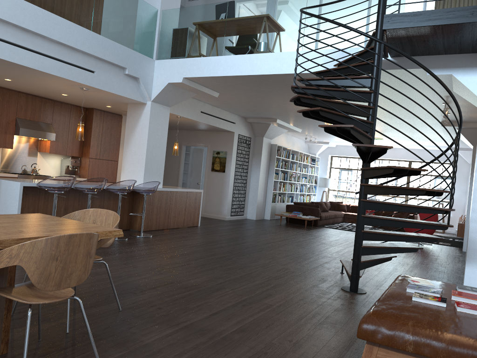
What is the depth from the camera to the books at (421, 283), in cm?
360.6
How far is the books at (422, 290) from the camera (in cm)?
330.2
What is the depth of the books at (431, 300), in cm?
304.2
